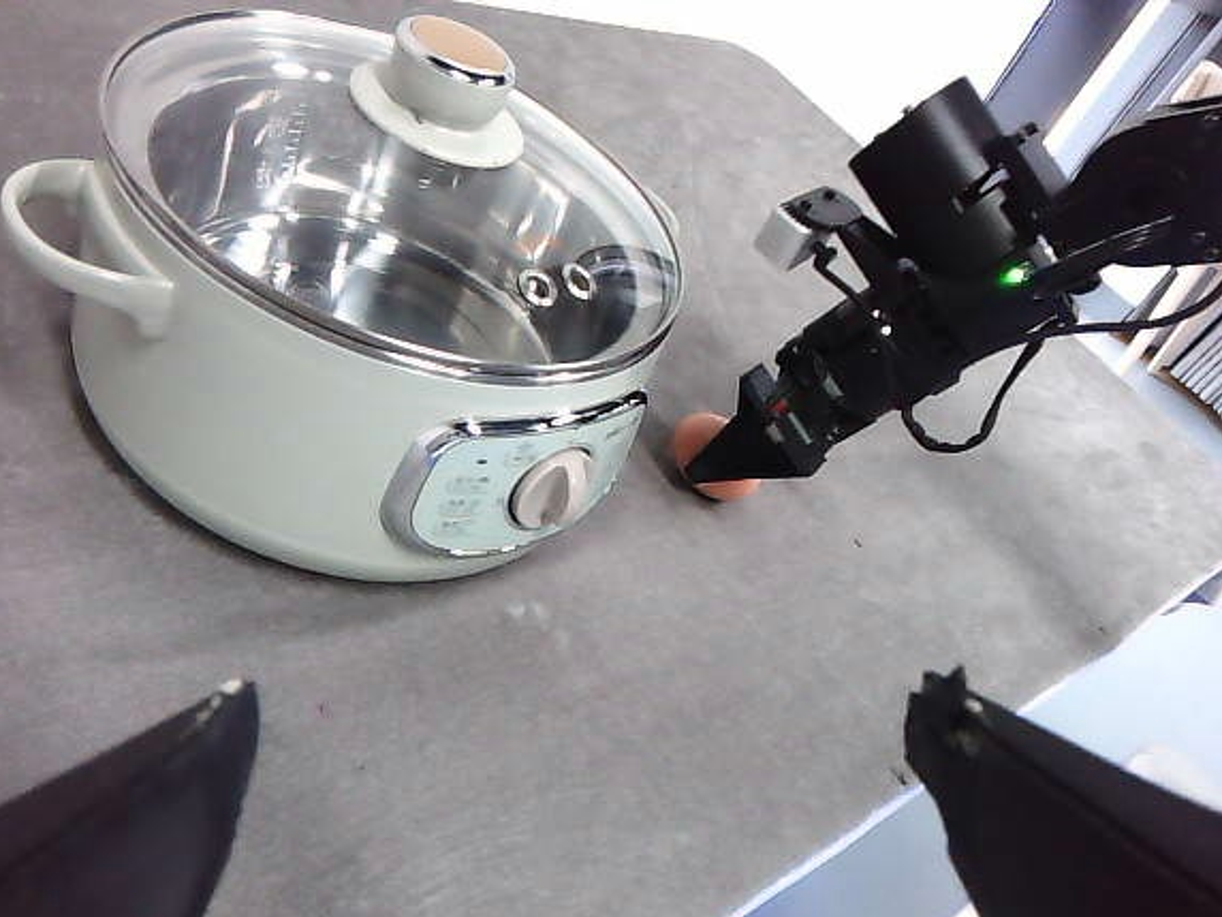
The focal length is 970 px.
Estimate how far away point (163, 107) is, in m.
0.37
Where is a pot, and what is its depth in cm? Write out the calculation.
Pixel: (276, 428)
Edge pixels: (111, 62), (584, 516)
Apparent size = √((584 - 111)² + (516 - 62)²) = 656 px
Physical size ≈ 24.4 cm
Depth = focal length × physical size / apparent size = 970 × 24.4 / 656 = 36.1 cm
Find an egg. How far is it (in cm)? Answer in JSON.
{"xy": [701, 437], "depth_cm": 55.0}
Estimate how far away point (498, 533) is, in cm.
39.8
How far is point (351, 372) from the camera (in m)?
0.33
